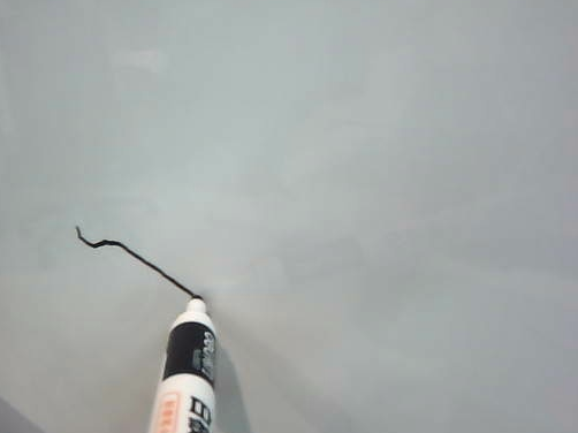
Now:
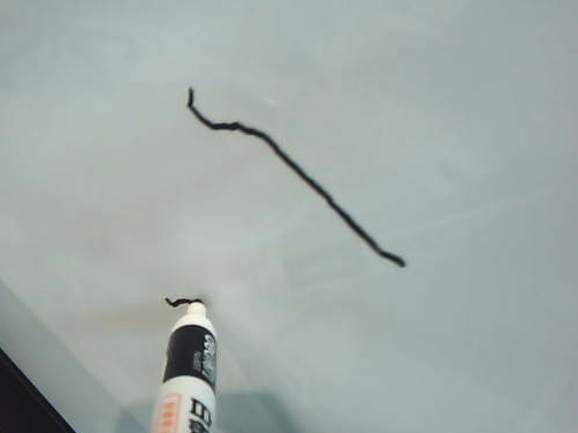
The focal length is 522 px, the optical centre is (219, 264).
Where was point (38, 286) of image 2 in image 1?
[43, 408]
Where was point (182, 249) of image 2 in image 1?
[109, 338]
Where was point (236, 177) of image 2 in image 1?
[117, 275]
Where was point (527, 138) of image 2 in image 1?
[221, 206]
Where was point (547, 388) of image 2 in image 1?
[306, 359]
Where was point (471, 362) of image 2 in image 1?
[268, 356]
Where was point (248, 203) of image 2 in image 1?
[128, 290]
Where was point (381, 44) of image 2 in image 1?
[145, 174]
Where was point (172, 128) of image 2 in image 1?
[76, 254]
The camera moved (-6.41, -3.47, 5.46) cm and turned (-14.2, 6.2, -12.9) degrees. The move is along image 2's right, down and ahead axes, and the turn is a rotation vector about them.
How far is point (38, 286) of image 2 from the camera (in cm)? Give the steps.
Same point in image 1: (43, 408)
Lens distortion: small
With the camera's turn undone = (43, 408) rotated by (14.2, -6.2, 12.9) degrees = (-31, 230)
Shift in x = -31 - 38 = -69 px
Pixels from centre = -31 - 219 = -250 px
Depth = (focal length * move right - pixels from centre * move ahead) / shift = (522 * (-6.41) - (-250) * 5.46) / (-69) = (-3346.02 - (-1365)) / (-69) = -1981.02 / (-69) = 28.7 cm
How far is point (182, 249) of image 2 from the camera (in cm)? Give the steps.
Same point in image 1: (109, 338)
Lens distortion: small
With the camera's turn undone = (109, 338) rotated by (14.2, -6.2, 12.9) degrees = (49, 175)
Shift in x = 49 - 182 = -133 px
Pixels from centre = 49 - 219 = -170 px
Depth = (focal length * move right - pixels from centre * move ahead) / shift = (522 * (-6.41) - (-170) * 5.46) / (-133) = (-3346.02 - (-928.2)) / (-133) = -2417.82 / (-133) = 18.2 cm
